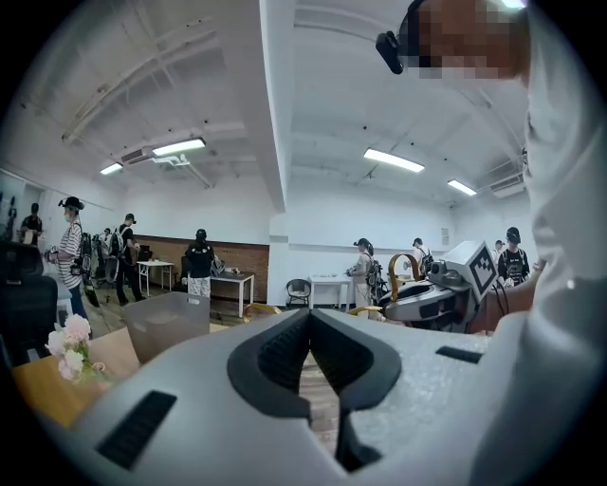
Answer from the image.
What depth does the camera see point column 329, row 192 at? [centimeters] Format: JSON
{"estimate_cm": 329.9}
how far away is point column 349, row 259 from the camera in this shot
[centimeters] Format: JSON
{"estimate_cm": 329.2}
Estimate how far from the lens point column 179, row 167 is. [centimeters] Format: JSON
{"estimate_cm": 213.3}
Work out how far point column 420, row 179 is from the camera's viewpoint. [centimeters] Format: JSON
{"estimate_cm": 301.4}
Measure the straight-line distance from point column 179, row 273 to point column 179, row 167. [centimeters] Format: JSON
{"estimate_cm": 240.9}
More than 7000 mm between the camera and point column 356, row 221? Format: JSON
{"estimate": false}
